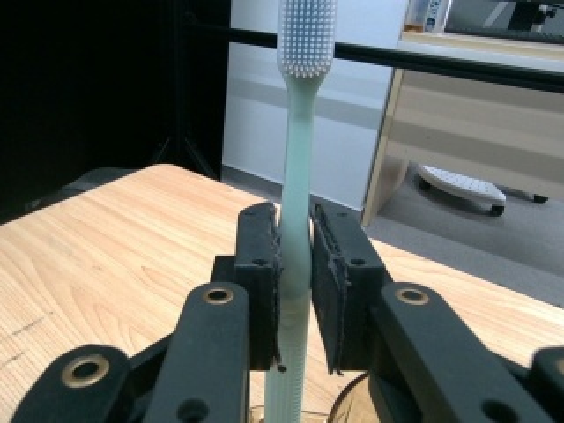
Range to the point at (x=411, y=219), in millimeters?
1801

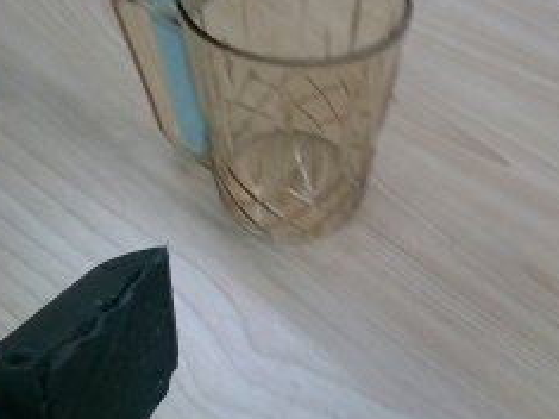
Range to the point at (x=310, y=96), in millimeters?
164

